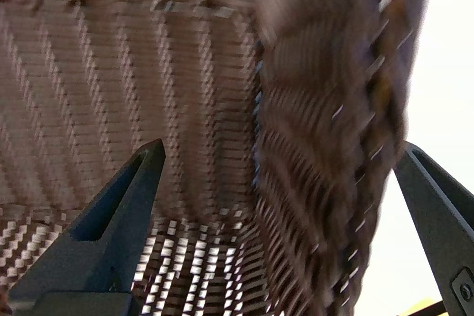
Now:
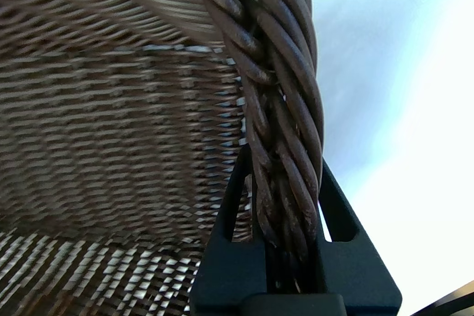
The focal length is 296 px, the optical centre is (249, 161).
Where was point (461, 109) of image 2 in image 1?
[441, 114]
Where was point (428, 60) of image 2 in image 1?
[416, 60]
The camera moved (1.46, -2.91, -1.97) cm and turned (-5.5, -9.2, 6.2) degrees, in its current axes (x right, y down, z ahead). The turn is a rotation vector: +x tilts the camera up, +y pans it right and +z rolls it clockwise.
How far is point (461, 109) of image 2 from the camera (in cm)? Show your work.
In image 1: (441, 114)
Lens distortion: small
With the camera's turn undone = (441, 114) rotated by (5.5, 9.2, -6.2) degrees = (514, 49)
Parallax in y = 49 - 109 = -60 px
Pixels from centre = 49 - 161 = -112 px
Depth = (focal length × move down - pixels from centre × move ahead) / parallax = (296 × (-2.91) - (-112) × (-1.97)) / (-60) = (-861.36 - 220.64) / (-60) = -1082 / (-60) = 18.0 cm
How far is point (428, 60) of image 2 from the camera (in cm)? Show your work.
In image 1: (416, 60)
Lens distortion: small
With the camera's turn undone = (416, 60) rotated by (5.5, 9.2, -6.2) degrees = (479, -10)
Parallax in y = -10 - 60 = -70 px
Pixels from centre = -10 - 161 = -171 px
Depth = (focal length × move down - pixels from centre × move ahead) / parallax = (296 × (-2.91) - (-171) × (-1.97)) / (-70) = (-861.36 - 336.87) / (-70) = -1198.23 / (-70) = 17.1 cm
